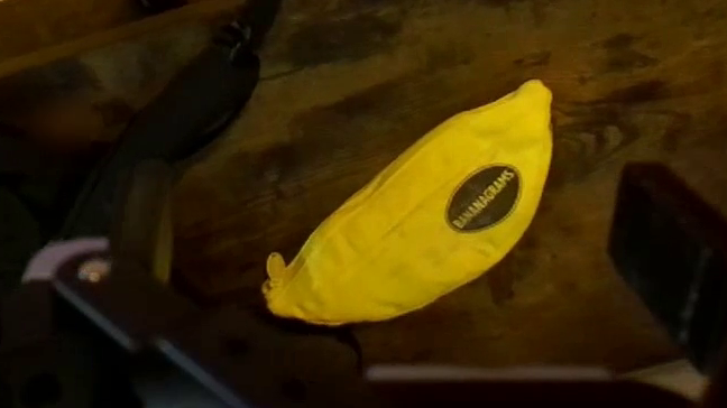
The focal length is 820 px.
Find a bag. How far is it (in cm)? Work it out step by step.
Location: (433, 222)
Edges: (304, 320), (550, 129)
Size in the image = sqrt((550 - 304)^2 + (320 - 129)^2) = 311 px
Physical size: about 19.1 cm
Depth = focal length * physical size / size in the image = 820 * 19.1 / 311 = 50.4 cm
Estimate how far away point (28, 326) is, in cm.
11.1
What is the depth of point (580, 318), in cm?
58.4
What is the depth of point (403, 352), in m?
0.59
